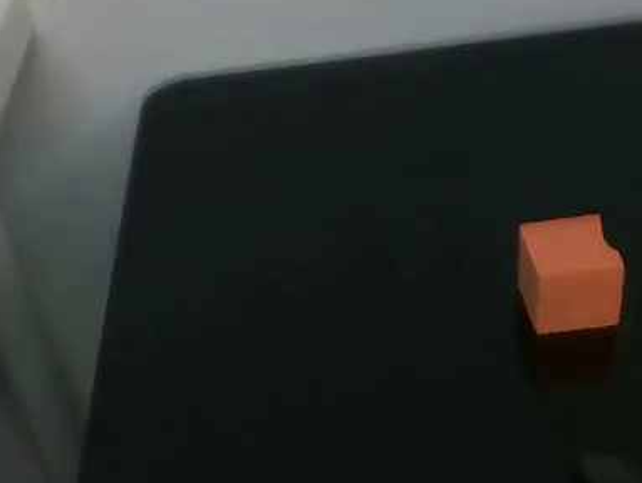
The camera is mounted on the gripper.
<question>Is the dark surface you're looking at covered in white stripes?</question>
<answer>No, it's plain, without stripes.</answer>
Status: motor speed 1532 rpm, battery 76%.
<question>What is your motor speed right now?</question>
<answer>My motor speed is 1532 rpm.</answer>
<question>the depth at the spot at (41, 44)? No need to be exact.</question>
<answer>658 mm</answer>
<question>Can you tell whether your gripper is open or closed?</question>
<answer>No, I can't tell from this view.</answer>
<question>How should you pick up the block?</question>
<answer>Grip it gently by two opposite flat sides, avoiding the notched edge.</answer>
